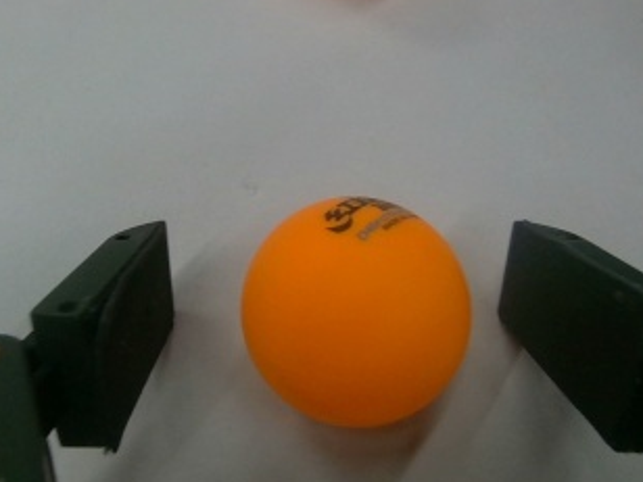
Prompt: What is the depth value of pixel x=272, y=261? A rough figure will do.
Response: 0.07 m

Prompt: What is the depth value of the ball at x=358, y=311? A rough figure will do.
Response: 0.07 m

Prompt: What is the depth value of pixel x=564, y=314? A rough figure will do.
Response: 0.08 m

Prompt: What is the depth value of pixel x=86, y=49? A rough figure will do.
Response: 0.14 m

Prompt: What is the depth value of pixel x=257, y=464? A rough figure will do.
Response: 0.09 m

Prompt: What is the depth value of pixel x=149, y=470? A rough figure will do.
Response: 0.09 m

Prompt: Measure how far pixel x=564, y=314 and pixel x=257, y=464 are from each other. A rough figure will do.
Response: 0.06 m

